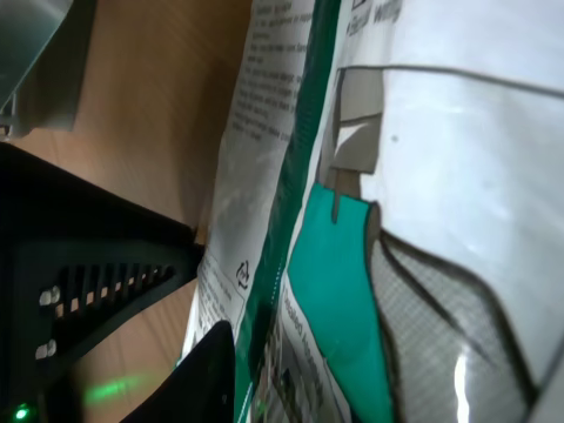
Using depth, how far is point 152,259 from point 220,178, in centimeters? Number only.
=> 3.9
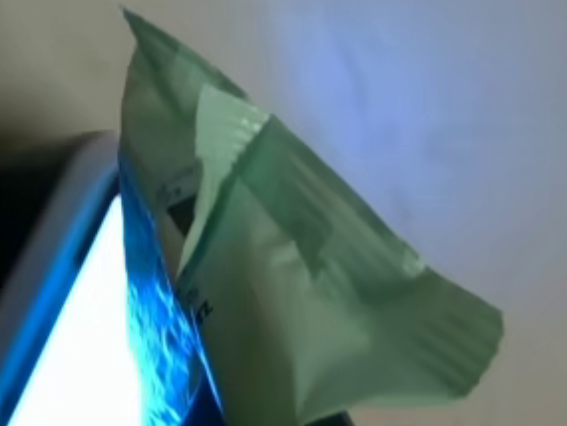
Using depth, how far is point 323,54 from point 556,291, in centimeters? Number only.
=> 14.9
